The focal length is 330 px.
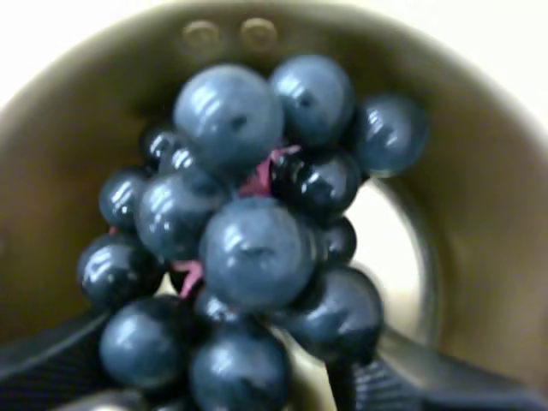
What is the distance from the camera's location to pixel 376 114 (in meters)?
0.09

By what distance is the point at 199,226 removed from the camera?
7.8cm

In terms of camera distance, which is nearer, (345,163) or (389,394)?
(389,394)

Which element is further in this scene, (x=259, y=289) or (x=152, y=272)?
(x=152, y=272)

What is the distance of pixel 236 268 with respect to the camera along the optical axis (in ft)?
0.22

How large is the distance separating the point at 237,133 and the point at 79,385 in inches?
2.60

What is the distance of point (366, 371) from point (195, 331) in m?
0.04

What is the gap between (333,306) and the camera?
0.237 feet

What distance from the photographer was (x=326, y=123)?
0.08 meters

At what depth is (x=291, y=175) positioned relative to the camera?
3.56 inches

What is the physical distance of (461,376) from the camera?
2.35 inches

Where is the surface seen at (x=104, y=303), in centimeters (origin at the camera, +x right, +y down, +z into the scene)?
(-4.7, 2.6, 8.9)

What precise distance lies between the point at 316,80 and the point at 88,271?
77 mm

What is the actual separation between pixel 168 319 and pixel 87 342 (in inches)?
0.73

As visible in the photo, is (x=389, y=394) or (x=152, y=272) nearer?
(x=389, y=394)

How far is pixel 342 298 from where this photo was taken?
7.3cm

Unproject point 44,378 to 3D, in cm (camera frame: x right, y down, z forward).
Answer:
(-4.6, 3.4, 6.5)

